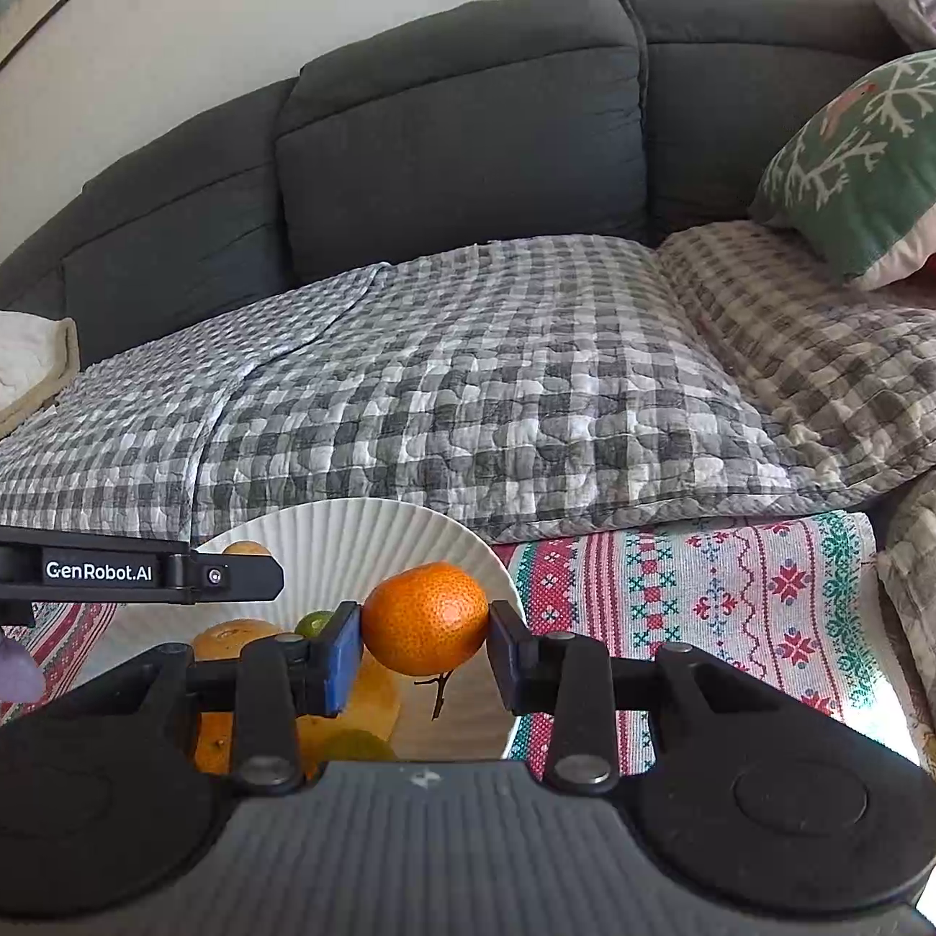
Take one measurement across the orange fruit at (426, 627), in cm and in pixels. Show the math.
Physical size ≈ 2.8 cm
Endpoints: (408, 569), (442, 673)
Apparent size = sqrt((442 - 408)^2 + (673 - 569)^2) = 109 px
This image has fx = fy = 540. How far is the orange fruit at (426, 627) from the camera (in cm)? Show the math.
Distance from the camera = focal length * physical size / apparent size = 540 * 2.8 / 109 = 13.9 cm
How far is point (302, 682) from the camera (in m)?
0.093
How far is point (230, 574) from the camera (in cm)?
16.1
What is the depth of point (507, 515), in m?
0.253
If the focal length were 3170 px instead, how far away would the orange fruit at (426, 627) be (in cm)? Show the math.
Distance from the camera = focal length * physical size / apparent size = 3170 * 2.8 / 109 = 81.4 cm
